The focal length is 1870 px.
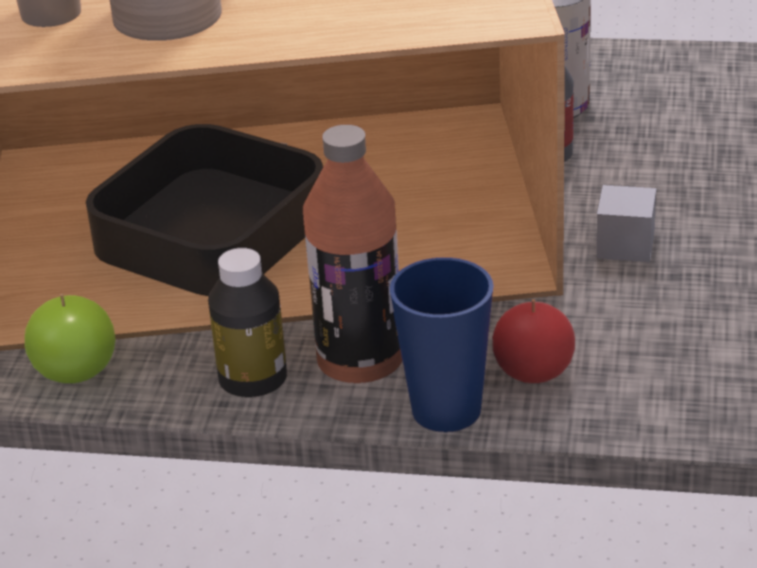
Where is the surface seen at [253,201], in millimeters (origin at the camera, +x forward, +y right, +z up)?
(1597, -107, 71)

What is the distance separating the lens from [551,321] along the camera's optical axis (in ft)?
4.45

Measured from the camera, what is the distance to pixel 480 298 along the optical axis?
1.33 metres

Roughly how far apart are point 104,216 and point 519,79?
1.193 ft

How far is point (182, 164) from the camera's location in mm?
1633

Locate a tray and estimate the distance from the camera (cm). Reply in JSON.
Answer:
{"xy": [202, 204], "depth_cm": 159.6}

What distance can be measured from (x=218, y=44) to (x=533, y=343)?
31.5cm

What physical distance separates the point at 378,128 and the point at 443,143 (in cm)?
6.6

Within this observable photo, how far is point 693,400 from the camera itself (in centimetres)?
135.9

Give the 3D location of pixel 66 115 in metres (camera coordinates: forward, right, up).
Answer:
(1.681, -0.280, 0.152)

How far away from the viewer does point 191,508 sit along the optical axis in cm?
240.3

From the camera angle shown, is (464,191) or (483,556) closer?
(464,191)

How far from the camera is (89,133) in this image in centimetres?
169.4

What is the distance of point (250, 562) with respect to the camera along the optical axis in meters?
2.32

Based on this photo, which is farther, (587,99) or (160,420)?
(587,99)

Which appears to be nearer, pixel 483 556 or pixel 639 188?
pixel 639 188

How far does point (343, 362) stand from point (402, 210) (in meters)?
0.23

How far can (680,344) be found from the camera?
4.643 feet
